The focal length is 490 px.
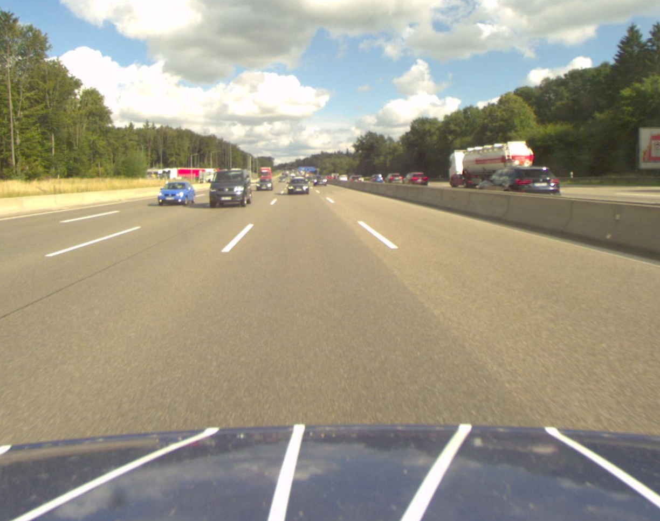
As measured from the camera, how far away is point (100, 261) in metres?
10.1

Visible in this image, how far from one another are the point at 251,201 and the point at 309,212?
8.45 m

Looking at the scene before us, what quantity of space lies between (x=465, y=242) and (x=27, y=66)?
83402 mm

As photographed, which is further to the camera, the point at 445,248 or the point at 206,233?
the point at 206,233

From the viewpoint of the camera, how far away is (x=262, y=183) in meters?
54.9

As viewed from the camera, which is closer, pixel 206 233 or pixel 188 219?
pixel 206 233

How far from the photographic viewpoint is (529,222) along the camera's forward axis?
44.8 feet

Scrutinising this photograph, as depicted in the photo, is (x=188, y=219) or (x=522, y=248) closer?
(x=522, y=248)

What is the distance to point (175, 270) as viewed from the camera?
892 cm

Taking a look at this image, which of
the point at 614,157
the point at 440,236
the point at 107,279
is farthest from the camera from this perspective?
the point at 614,157

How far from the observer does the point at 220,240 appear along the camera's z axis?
43.0ft

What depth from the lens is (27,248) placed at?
12175 mm

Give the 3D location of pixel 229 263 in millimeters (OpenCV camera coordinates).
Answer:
(-1987, 11, 9538)

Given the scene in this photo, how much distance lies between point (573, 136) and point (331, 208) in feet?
186

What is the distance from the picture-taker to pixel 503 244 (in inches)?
436

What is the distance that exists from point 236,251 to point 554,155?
6677 cm

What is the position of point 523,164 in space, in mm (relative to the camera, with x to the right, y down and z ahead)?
(14870, -7599, 38315)

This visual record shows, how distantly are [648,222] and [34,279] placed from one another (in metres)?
11.0

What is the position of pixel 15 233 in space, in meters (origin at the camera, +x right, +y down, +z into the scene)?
(-10.43, -0.91, 15.64)

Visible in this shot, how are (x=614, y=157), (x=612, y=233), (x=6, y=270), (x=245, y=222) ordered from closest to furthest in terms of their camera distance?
(x=6, y=270) → (x=612, y=233) → (x=245, y=222) → (x=614, y=157)

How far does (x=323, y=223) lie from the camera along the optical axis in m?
16.5

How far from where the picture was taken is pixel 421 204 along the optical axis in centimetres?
2431

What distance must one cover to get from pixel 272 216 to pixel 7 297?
512 inches
